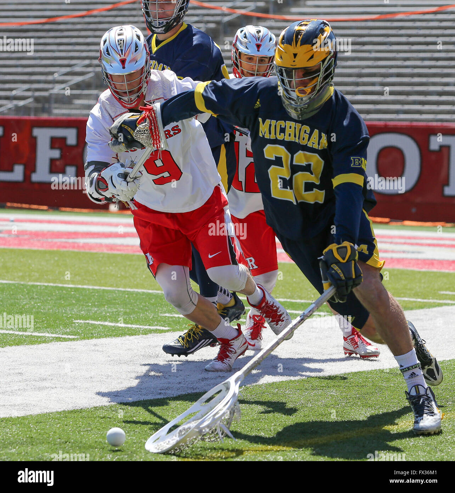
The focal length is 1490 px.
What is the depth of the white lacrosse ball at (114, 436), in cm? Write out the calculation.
Edges: (106, 436), (125, 436)
Physical size ≈ 7.9 cm
Size in pixels = 125 − 106 = 19 px
Distance from the camera = focal length × physical size / size in pixels = 1490 × 7.9 / 19 = 619.5 cm
